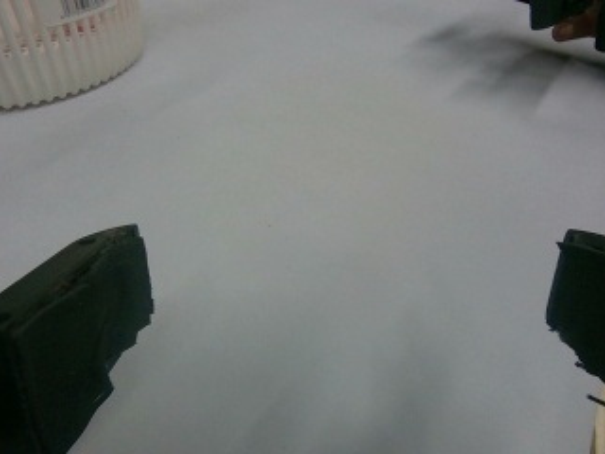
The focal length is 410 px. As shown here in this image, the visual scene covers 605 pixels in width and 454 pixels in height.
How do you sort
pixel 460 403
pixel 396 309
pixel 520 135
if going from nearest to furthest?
pixel 460 403 < pixel 396 309 < pixel 520 135

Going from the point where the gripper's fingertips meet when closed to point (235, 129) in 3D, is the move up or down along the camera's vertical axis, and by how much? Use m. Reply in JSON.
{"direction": "up", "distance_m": 0.064}

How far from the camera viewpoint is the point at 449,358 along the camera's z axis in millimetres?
154

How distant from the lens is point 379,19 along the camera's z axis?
400 millimetres

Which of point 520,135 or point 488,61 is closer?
point 520,135

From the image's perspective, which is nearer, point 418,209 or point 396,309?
point 396,309

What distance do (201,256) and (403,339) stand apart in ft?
0.29

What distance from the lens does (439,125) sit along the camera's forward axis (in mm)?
272

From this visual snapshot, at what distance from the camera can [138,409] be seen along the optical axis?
13.0 centimetres

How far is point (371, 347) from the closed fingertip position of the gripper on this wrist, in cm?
5.9

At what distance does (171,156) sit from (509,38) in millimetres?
366

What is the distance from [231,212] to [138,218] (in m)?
0.04

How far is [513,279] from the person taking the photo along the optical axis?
185 mm

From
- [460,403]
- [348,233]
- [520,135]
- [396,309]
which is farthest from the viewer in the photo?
[520,135]

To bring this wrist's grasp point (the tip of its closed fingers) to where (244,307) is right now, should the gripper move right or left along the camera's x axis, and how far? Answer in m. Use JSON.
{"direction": "left", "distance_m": 0.034}

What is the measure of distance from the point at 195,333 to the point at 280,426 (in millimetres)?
45

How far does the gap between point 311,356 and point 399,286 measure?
5.2cm

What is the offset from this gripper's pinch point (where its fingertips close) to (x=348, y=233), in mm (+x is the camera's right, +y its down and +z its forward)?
(10, -3, 82)

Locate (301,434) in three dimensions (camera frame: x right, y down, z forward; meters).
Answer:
(0.000, 0.066, 0.130)

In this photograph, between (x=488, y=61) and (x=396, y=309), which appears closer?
(x=396, y=309)

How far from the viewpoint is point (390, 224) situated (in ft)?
0.66

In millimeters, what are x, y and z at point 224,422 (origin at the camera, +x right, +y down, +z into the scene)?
(-25, 62, 130)

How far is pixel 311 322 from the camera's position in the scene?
0.520ft

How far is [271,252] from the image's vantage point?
180 millimetres

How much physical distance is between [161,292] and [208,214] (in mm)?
46

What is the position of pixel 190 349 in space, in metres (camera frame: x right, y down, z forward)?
(-0.040, 0.043, 0.145)

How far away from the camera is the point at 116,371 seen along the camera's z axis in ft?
0.45
